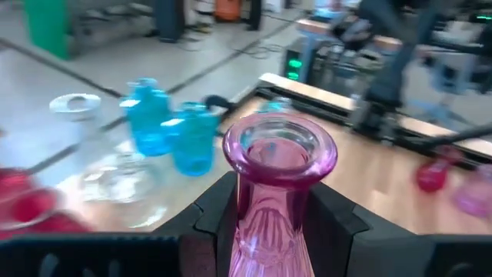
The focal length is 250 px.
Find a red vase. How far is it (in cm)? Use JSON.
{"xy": [431, 174], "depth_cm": 54.6}
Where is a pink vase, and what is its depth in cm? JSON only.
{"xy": [279, 148], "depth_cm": 9.4}
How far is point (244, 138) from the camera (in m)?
0.089
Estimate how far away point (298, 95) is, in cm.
82.7
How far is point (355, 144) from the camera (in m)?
0.677
